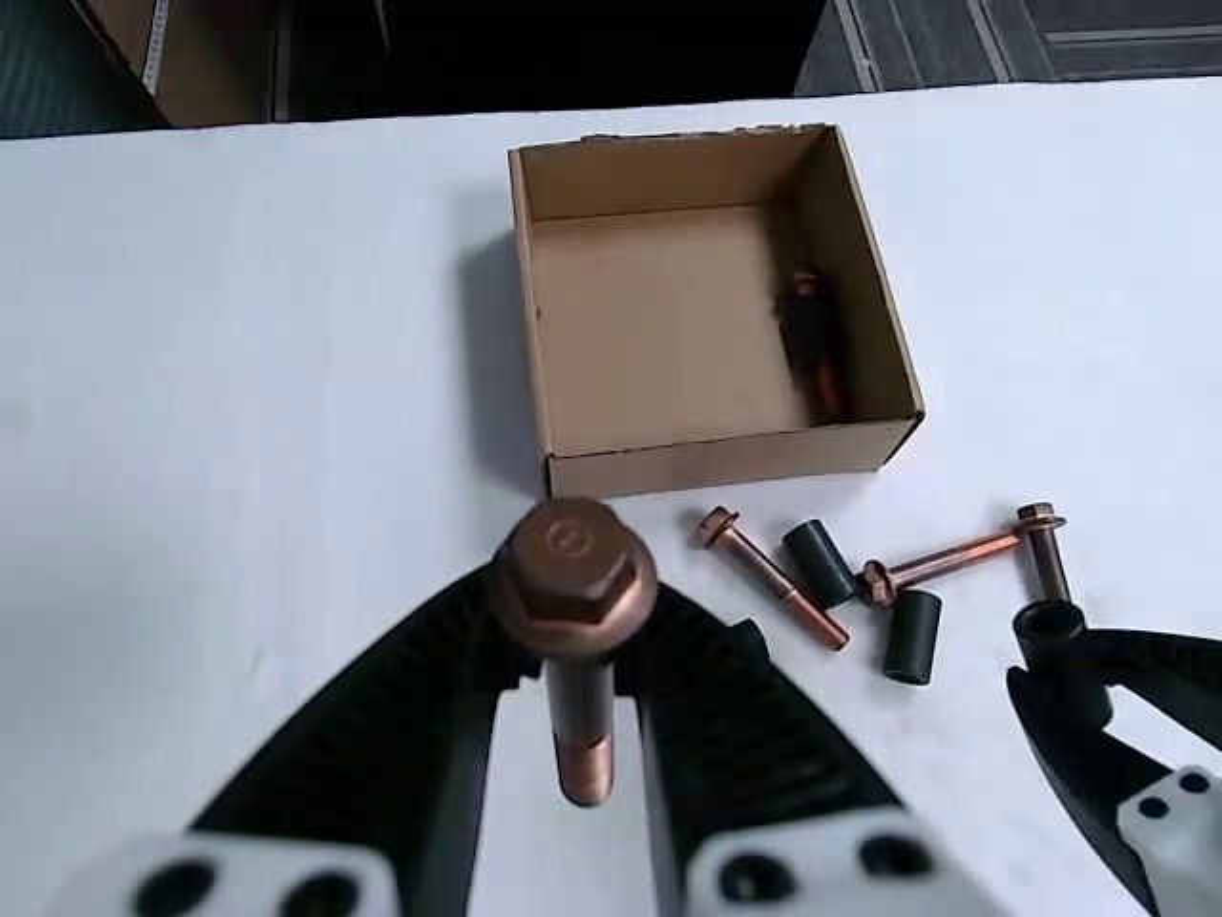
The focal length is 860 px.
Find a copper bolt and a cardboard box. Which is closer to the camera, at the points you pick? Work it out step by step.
Copper bolt: pixel (573, 572), depth ≈ 10.4 cm
Cardboard box: pixel (707, 449), depth ≈ 33.0 cm
Compare the depths: 10.4 < 33.0
Closer to the camera: copper bolt
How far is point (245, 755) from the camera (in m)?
0.314
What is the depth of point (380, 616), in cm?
33.5
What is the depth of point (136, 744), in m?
0.312
